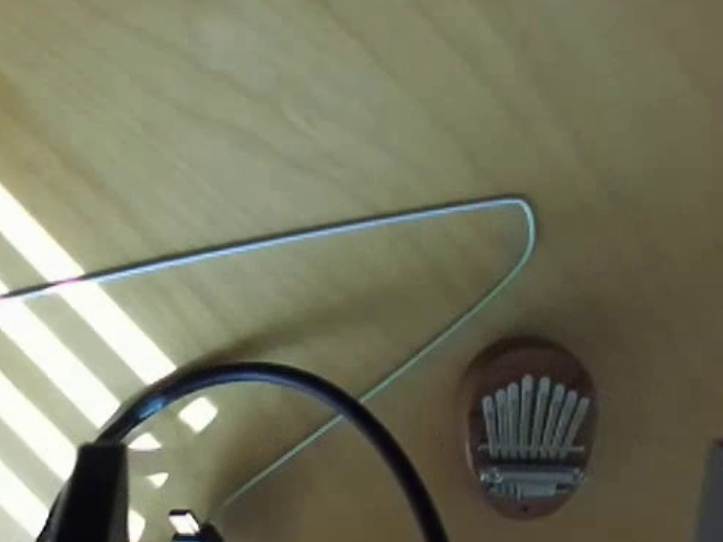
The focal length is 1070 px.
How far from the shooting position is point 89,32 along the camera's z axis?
0.397 metres

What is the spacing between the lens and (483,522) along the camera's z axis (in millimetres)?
439

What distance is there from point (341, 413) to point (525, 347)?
7.5 centimetres

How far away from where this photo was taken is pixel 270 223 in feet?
1.358

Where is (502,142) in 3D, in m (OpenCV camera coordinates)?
(0.051, -0.048, 0.418)

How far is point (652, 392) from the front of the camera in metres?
0.437

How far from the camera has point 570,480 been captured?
1.363ft

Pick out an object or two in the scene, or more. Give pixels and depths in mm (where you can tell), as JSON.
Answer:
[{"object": "cable", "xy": [283, 375]}, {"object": "small thumb piano", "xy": [528, 430], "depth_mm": 412}, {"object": "thin wire", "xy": [213, 254]}]

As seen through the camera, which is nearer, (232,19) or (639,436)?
(232,19)

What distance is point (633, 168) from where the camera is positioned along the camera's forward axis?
42.4cm

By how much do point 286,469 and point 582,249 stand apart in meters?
0.144

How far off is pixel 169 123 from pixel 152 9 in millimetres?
42

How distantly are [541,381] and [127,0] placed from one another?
0.208 m

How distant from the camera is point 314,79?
16.05 inches

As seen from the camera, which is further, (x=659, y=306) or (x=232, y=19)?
(x=659, y=306)

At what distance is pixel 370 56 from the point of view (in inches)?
16.09

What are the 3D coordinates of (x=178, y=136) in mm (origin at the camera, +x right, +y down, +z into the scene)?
(-70, -51, 406)
